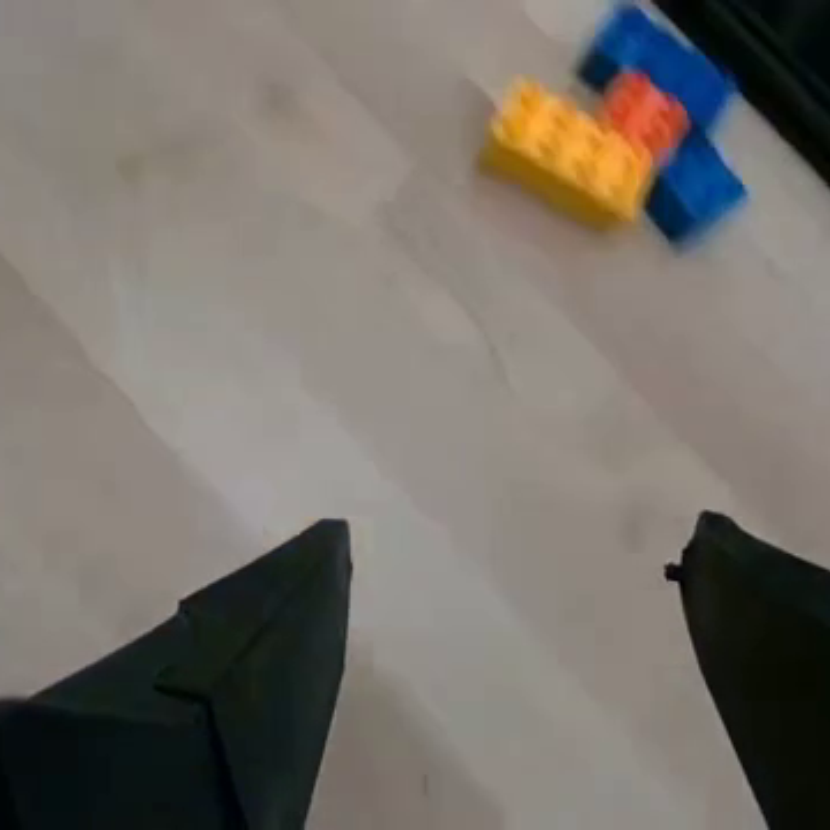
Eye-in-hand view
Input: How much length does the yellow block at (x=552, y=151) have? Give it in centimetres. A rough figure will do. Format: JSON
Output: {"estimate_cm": 6}
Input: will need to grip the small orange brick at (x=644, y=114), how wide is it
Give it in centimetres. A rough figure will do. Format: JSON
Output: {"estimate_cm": 4}
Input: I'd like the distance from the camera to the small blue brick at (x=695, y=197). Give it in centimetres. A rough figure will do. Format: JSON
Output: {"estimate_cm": 30}
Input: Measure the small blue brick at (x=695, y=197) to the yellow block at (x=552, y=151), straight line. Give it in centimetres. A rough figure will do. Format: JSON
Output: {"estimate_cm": 6}
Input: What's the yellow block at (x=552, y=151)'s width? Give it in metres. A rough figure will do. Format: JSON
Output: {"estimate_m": 0.04}
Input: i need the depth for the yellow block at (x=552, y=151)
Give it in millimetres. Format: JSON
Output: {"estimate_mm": 282}
